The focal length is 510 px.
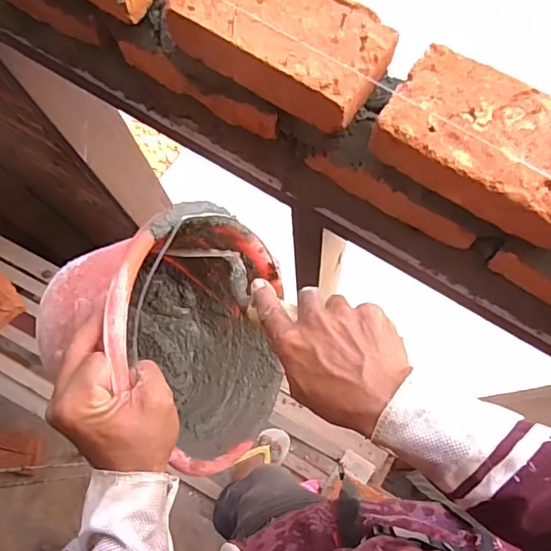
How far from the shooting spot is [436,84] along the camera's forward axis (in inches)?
17.99

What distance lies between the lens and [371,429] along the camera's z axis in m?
0.331

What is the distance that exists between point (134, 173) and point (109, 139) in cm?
15.0

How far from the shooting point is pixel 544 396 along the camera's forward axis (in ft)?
3.591

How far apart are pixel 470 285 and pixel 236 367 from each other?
27.9 centimetres

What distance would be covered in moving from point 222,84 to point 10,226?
211.4cm

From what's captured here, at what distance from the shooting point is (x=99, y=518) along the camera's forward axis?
1.113 feet

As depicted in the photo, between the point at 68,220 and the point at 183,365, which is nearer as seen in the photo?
the point at 183,365

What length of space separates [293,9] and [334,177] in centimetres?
15.4

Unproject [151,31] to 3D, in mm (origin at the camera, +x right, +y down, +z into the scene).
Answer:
(-124, -241, 565)

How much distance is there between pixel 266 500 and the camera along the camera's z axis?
642 mm

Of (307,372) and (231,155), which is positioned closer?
(307,372)

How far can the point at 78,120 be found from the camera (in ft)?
3.534

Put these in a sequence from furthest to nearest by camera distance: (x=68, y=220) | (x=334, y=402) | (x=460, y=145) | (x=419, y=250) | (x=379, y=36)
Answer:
(x=68, y=220), (x=419, y=250), (x=379, y=36), (x=460, y=145), (x=334, y=402)

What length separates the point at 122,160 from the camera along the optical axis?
1.272 metres

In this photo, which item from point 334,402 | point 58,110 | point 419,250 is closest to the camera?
point 334,402

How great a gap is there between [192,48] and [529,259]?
37.9cm

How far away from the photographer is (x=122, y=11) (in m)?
0.529

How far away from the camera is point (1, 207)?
2241mm

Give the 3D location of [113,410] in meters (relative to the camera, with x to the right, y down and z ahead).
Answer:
(-0.110, 0.093, 0.343)

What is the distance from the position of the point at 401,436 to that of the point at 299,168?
35.0cm

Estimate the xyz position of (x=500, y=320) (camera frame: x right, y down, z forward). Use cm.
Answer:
(25.9, 5.3, 57.1)

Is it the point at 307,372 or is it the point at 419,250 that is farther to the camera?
the point at 419,250
